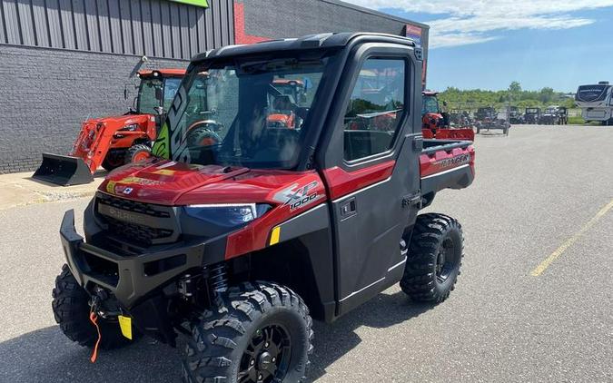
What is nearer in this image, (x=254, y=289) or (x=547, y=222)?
(x=254, y=289)

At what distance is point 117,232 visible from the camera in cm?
286

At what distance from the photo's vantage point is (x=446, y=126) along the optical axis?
19.6 metres

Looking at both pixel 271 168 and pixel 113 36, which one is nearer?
pixel 271 168

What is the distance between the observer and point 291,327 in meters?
2.72

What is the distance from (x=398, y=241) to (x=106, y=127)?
9414 millimetres

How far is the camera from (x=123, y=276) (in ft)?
7.95

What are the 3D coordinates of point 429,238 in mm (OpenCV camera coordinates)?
(1051, 401, 3961)

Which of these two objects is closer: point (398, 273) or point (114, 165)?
point (398, 273)

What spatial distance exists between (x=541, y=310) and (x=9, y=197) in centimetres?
933

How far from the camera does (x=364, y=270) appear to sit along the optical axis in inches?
125

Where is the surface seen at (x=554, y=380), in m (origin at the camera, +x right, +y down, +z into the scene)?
(1.65, 1.26, 3.07)

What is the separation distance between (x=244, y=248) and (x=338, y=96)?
1091mm

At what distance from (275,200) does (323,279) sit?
2.25 ft

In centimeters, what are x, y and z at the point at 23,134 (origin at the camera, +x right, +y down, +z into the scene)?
(-762, -153, 1243)

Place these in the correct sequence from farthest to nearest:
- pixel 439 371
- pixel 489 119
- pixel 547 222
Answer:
1. pixel 489 119
2. pixel 547 222
3. pixel 439 371

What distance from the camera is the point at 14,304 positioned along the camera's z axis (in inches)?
168

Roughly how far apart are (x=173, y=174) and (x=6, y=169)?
38.6 feet

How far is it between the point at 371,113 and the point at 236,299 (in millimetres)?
1572

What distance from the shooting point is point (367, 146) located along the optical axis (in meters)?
3.18

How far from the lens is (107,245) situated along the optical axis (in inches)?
110

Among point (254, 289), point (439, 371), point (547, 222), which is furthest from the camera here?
point (547, 222)

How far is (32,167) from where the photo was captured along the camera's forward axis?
12.7m
